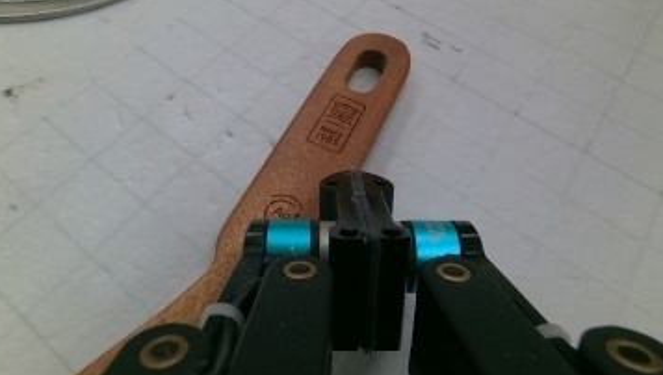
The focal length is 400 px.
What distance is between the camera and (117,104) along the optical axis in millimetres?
128

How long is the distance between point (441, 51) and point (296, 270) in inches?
4.59

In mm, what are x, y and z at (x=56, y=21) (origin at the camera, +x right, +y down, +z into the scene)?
(-102, -62, 144)

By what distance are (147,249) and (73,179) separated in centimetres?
3.4

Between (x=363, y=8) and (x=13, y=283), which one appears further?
(x=363, y=8)

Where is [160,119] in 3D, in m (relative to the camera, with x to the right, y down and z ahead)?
(-0.055, -0.022, 0.127)

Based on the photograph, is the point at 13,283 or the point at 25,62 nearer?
the point at 13,283

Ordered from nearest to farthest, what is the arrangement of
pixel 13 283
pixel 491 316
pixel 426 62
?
1. pixel 491 316
2. pixel 13 283
3. pixel 426 62

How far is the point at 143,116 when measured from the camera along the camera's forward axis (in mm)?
127

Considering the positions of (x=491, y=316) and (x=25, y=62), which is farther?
(x=25, y=62)

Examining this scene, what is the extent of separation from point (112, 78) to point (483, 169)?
126 mm

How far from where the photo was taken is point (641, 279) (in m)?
0.11

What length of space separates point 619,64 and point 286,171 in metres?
0.14

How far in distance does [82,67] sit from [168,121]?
0.132ft

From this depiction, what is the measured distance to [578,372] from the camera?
49 millimetres

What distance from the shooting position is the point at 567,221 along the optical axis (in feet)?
0.39

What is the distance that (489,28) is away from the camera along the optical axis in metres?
0.16

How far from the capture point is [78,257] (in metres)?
0.10

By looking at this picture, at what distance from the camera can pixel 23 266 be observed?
0.10m

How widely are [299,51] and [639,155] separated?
118 mm

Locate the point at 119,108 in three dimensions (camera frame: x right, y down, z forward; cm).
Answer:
(-6.9, -2.6, 12.8)

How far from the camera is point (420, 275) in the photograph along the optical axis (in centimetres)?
6.5

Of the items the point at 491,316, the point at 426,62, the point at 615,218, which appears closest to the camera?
the point at 491,316
